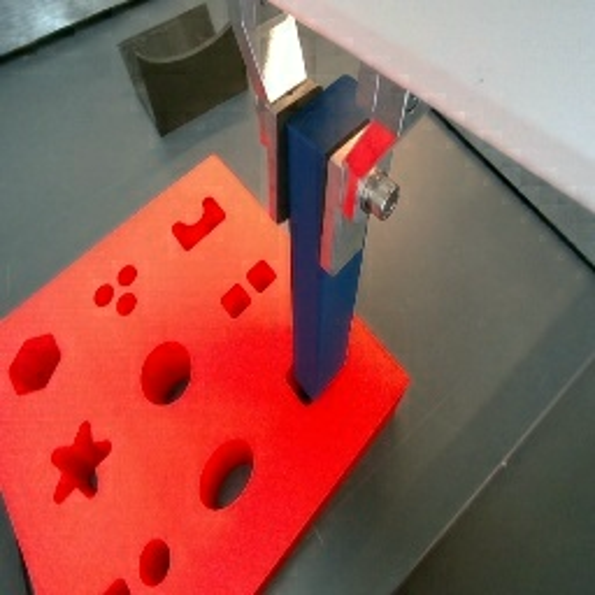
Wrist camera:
- camera range to the point at [538, 326]: 0.314 metres
- closest to lens, the point at [263, 40] or the point at [180, 224]: the point at [263, 40]
- camera-to-point at [307, 370] distance: 0.215 metres
